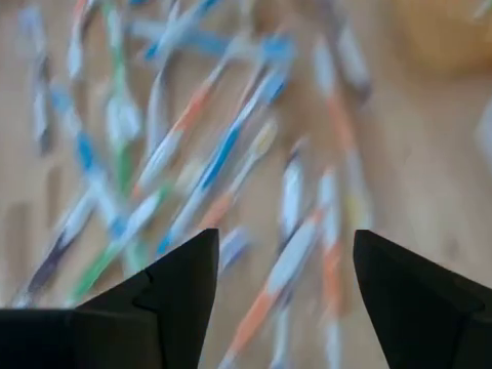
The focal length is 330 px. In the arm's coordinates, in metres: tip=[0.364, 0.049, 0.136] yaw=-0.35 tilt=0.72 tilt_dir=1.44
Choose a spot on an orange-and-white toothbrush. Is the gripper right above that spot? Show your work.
Orange-and-white toothbrush: at (359, 198)
Where the gripper would land: (306, 275)
Gap right in the picture ~ 0.042 m
Gap up in the picture ~ 0.057 m
Picture right, in the arm's axes = (cos(yaw), sin(yaw)) = (cos(-0.35), sin(-0.35)) = (0.939, -0.343)
Picture up, in the arm's axes = (-sin(yaw), cos(yaw)) = (0.343, 0.939)
Move = gap right * picture right + gap up * picture up = 0.042 * (0.939, -0.343) + 0.057 * (0.343, 0.939) = (0.059, 0.039) m
Target = tip + move = (0.364, 0.049) + (0.059, 0.039) = (0.423, 0.088) m
Distance to move = sqrt(0.059**2 + 0.039**2) = 0.071 m
Lined up (within 0.02 m)? 0.071 >= 0.02, so no
